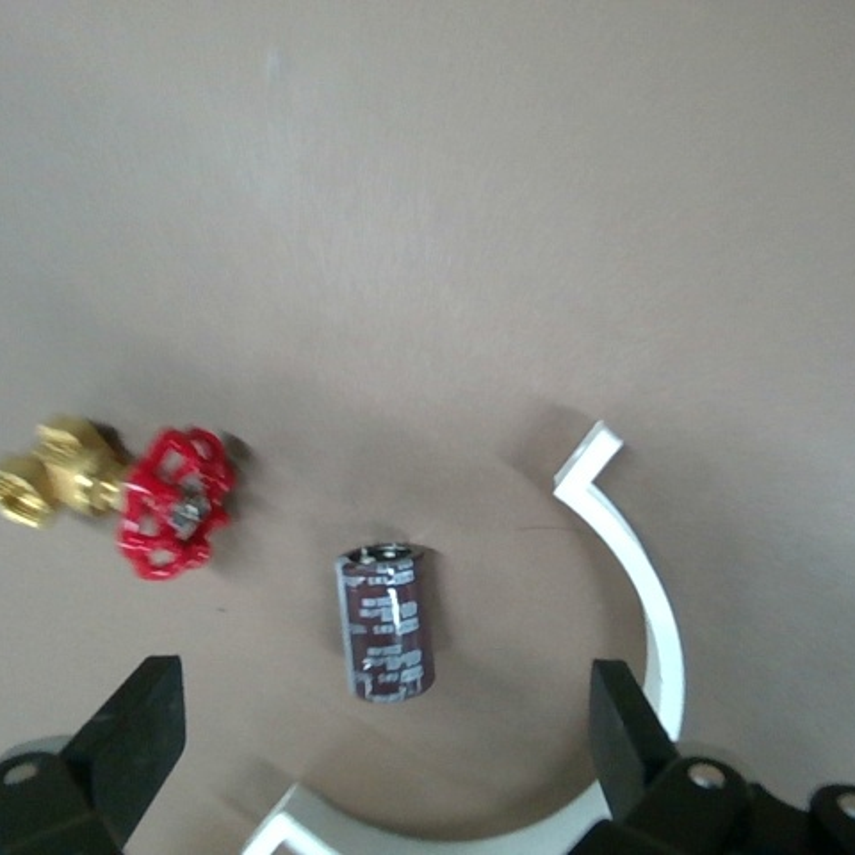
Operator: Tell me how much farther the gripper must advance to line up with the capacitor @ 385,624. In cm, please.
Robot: About 5.9 cm
